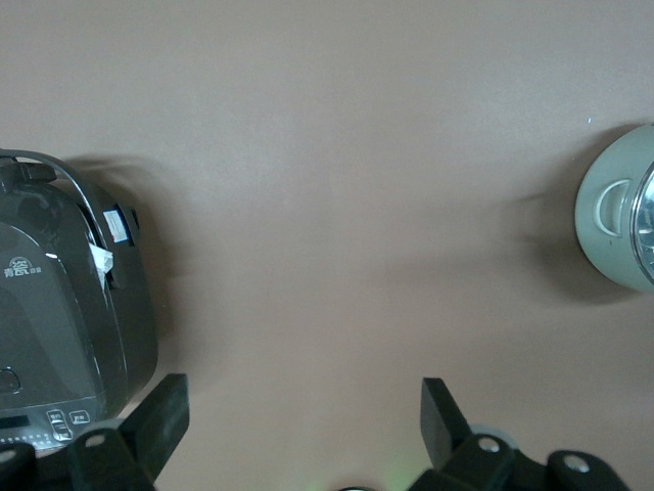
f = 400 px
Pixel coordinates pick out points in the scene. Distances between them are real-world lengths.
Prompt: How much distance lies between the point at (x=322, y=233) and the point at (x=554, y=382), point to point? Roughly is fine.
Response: 47 centimetres.

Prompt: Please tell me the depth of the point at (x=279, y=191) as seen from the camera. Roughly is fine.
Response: 62 centimetres.

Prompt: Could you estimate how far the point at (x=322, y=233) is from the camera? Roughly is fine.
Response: 63 centimetres.

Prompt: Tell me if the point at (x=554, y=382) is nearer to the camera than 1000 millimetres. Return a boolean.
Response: True

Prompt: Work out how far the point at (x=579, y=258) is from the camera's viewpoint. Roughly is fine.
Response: 63 centimetres.

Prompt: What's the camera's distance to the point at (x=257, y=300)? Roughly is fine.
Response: 65 centimetres.

